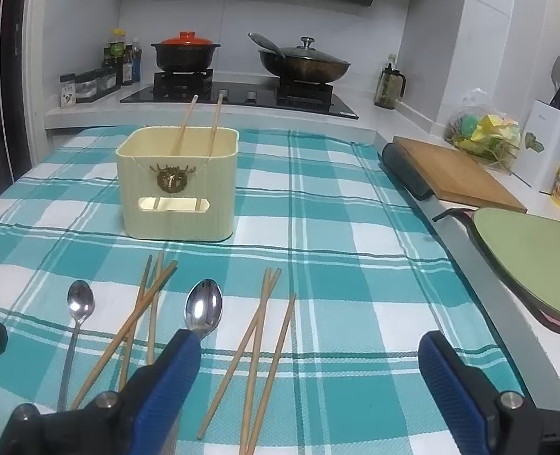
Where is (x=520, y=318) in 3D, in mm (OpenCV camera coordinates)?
(270, 102, 283)

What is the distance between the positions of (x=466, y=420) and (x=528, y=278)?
0.363 m

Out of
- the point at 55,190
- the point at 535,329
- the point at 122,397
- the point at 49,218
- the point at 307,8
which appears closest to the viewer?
the point at 122,397

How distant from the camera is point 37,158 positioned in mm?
800

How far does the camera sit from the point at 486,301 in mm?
351

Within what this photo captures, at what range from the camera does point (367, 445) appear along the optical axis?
220mm

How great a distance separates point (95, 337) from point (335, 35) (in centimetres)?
137.2

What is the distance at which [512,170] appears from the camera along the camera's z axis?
2.539 ft

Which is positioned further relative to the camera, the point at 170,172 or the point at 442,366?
the point at 170,172

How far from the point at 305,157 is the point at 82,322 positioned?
0.591m

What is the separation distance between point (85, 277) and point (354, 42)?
4.387 feet

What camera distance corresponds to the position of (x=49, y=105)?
796 mm

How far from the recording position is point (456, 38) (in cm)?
77.1

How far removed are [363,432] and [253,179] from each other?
484 mm

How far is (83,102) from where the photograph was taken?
0.891 meters

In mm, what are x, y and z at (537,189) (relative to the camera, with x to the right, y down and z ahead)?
(707, -116, 687)

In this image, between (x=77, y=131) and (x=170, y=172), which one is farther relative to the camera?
(x=77, y=131)

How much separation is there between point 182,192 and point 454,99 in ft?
2.970

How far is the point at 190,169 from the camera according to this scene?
37.9 cm

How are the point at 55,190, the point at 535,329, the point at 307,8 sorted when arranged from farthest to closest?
the point at 307,8 → the point at 55,190 → the point at 535,329

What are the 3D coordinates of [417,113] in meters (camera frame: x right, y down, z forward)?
(0.483, -0.417, 1.042)

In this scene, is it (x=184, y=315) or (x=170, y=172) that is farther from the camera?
(x=170, y=172)

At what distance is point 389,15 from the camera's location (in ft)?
3.717
